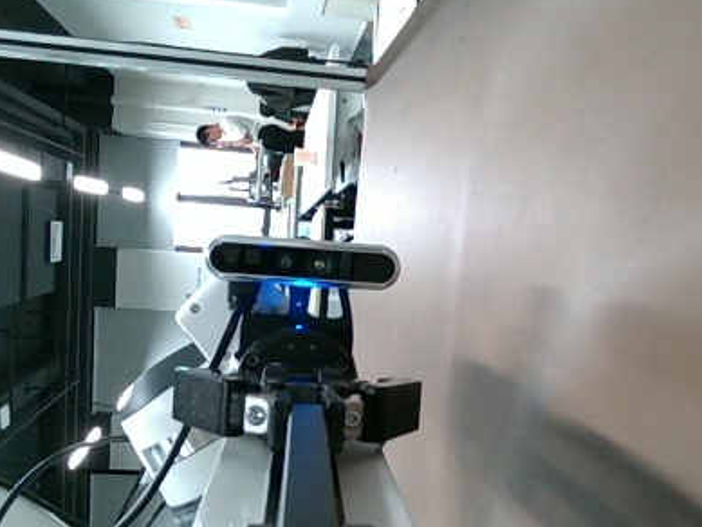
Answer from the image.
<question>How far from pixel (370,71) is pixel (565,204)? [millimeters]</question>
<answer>roughly 907 millimeters</answer>
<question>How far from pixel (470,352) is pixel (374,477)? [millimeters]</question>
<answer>roughly 377 millimeters</answer>
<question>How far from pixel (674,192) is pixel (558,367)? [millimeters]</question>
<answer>roughly 144 millimeters</answer>
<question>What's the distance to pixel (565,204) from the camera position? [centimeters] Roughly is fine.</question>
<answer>roughly 44 centimeters</answer>
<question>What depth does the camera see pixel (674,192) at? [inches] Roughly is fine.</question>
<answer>roughly 13 inches</answer>
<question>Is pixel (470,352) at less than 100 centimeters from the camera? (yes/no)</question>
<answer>yes</answer>
